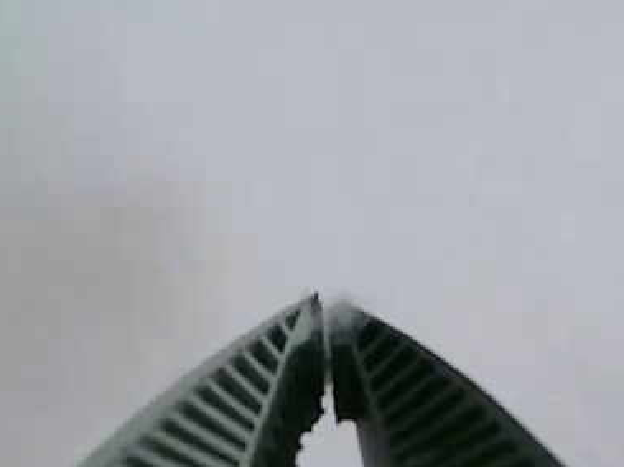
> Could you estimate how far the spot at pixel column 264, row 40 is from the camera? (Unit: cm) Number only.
26.0
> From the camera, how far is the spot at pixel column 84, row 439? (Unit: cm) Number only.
22.9
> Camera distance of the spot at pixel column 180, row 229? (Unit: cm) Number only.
24.4
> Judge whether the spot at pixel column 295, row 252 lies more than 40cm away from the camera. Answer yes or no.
No.
